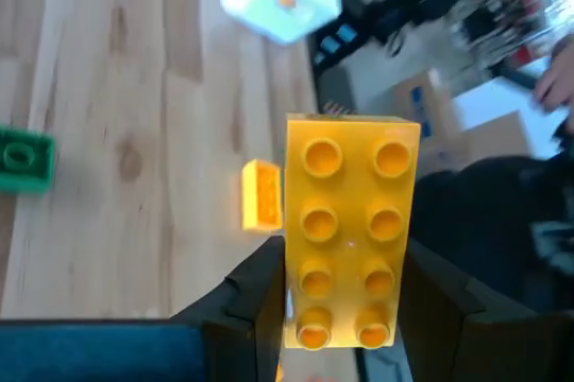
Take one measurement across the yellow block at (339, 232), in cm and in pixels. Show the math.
Actual span ≈ 3.1 cm
Edges: (286, 230), (406, 236)
Span in pixels = √((406 - 286)² + (236 - 230)²) = 120 px
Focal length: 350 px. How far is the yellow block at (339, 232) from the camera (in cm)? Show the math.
Depth = focal length · actual span / span in pixels = 350 · 3.1 / 120 = 9.0 cm
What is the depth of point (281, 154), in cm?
39.9
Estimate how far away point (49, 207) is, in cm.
21.6
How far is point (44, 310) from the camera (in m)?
0.199
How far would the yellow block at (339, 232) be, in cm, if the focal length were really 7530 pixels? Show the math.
Depth = focal length · actual span / span in pixels = 7530 · 3.1 / 120 = 194.5 cm
